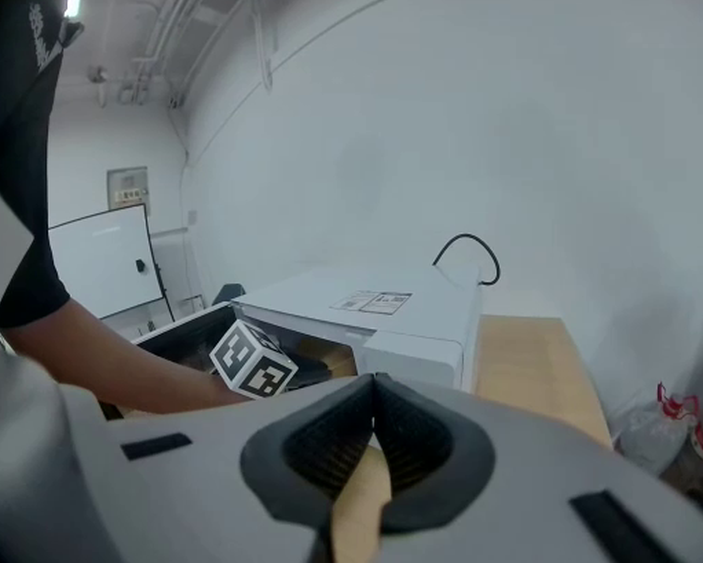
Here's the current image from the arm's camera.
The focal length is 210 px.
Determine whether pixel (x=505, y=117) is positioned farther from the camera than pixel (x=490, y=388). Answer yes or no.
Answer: yes
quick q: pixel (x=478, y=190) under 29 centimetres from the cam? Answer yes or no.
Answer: no
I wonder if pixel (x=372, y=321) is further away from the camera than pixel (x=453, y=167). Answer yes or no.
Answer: no
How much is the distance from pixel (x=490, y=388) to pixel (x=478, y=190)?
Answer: Best guess: 53.9 centimetres.
